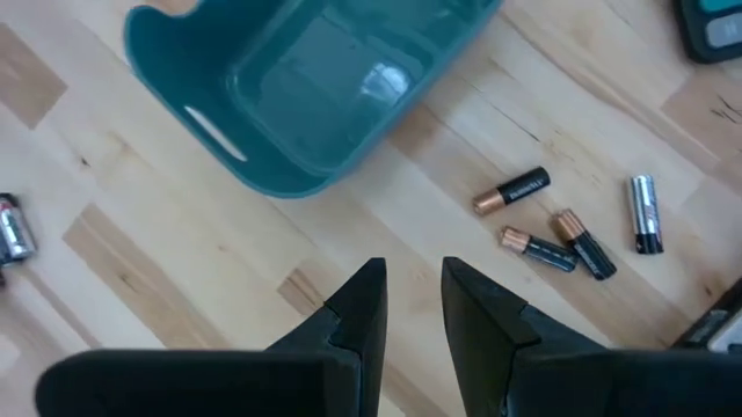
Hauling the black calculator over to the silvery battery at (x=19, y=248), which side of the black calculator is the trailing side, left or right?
Right.

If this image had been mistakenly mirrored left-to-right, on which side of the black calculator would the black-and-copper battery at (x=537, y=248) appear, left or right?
Right.

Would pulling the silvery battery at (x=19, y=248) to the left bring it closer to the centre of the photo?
No.

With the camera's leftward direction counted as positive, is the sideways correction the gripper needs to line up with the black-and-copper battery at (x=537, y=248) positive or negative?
Negative.

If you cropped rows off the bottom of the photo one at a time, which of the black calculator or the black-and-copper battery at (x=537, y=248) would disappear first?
The black-and-copper battery.

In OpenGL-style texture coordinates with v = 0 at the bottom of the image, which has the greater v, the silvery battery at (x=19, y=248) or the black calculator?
The black calculator.

